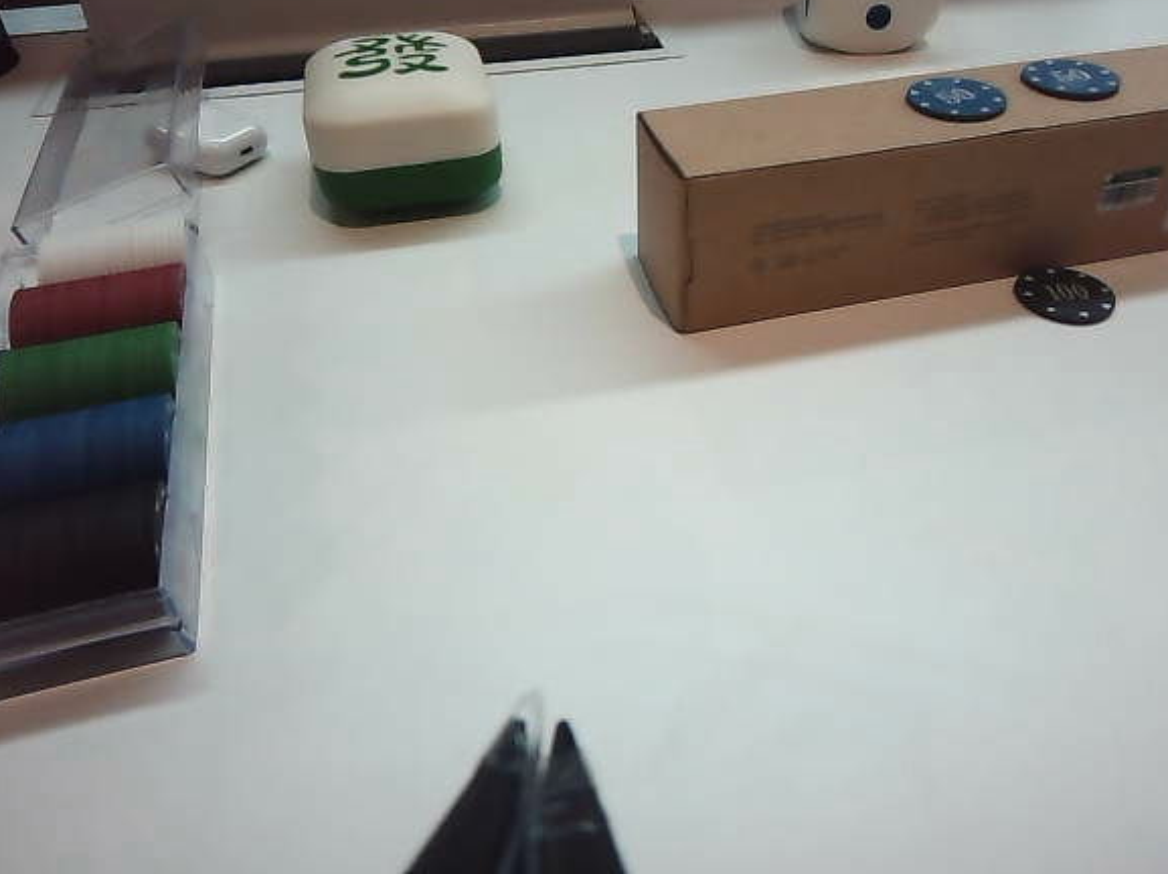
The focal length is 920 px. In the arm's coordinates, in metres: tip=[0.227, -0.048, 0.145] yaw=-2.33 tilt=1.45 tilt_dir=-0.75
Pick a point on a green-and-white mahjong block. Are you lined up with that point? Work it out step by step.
Green-and-white mahjong block: pixel (405, 124)
Spot straight below the gripper: below the image
Gap right in the image ≈ -0.096 m
Gap up in the image ≈ 0.344 m
Image right, in the arm's axes = (cos(yaw), sin(yaw)) = (cos(-2.33), sin(-2.33)) = (-0.688, -0.725)
Image up, in the arm's axes = (-sin(yaw), cos(yaw)) = (0.725, -0.688)
Move = gap right × image right + gap up × image up = -0.096 × (-0.688, -0.725) + 0.344 × (0.725, -0.688) = (0.315, -0.167) m
New position = tip + move = (0.227, -0.048) + (0.315, -0.167) = (0.542, -0.215) m
Distance to move = √(0.315² + (-0.167)²) = 0.357 m
Lined up (within 0.02 m)? 0.357 ≥ 0.02, so no
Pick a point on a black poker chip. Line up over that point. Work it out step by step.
Black poker chip: pixel (1065, 294)
Spot straight below the gripper: below the image
Gap right in the image ≈ 0.180 m
Gap up in the image ≈ 0.278 m
Image right, in the arm's axes = (cos(yaw), sin(yaw)) = (cos(-2.33), sin(-2.33)) = (-0.688, -0.725)
Image up, in the arm's axes = (-sin(yaw), cos(yaw)) = (0.725, -0.688)
Move = gap right × image right + gap up × image up = 0.180 × (-0.688, -0.725) + 0.278 × (0.725, -0.688) = (0.078, -0.322) m
New position = tip + move = (0.227, -0.048) + (0.078, -0.322) = (0.305, -0.370) m
Distance to move = √(0.078² + (-0.322)²) = 0.331 m
Lined up already (within 0.02 m)? 0.331 ≥ 0.02, so no
